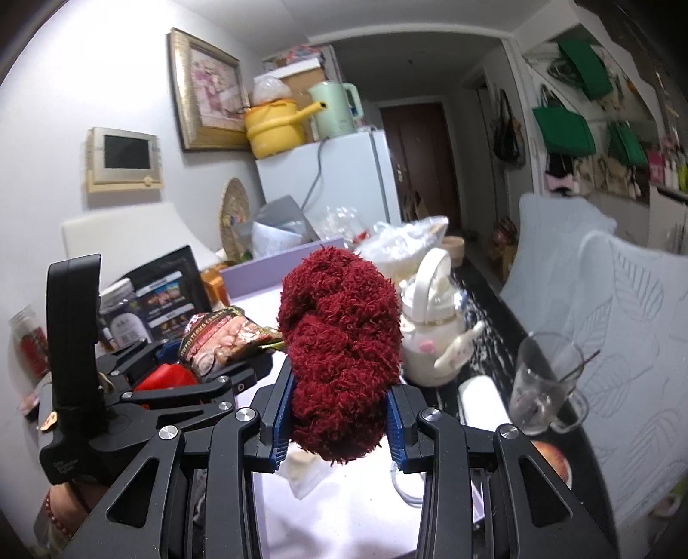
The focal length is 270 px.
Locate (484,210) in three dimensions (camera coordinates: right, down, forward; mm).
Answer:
(1833, -1049, 2859)

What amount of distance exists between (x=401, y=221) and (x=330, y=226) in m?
0.399

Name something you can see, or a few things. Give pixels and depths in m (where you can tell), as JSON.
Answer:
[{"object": "fluffy dark red yarn ball", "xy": [340, 344], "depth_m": 0.098}, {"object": "apple", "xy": [555, 465]}, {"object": "white teapot", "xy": [434, 331], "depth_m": 0.319}, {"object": "white fridge", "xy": [336, 176], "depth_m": 0.923}, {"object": "glass mug", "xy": [546, 387]}]

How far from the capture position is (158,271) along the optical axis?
13.89 inches

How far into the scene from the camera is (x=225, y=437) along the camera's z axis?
0.066m

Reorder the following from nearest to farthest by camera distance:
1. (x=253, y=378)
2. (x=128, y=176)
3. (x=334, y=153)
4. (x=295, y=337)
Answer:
1. (x=295, y=337)
2. (x=253, y=378)
3. (x=128, y=176)
4. (x=334, y=153)

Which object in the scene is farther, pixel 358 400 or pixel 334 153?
pixel 334 153

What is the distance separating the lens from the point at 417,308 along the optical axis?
31.1 centimetres

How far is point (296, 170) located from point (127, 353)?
924mm

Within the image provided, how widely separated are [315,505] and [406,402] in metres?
0.259

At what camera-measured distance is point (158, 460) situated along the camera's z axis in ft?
0.165

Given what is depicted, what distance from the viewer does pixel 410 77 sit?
2025 millimetres

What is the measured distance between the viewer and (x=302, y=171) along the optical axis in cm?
92.4

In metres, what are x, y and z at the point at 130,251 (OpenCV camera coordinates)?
(-0.447, -0.089, 0.434)

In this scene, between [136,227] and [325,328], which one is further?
[136,227]

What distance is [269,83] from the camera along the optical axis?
28.04 inches

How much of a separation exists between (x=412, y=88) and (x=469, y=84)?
2.517 feet

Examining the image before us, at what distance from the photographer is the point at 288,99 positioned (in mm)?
798
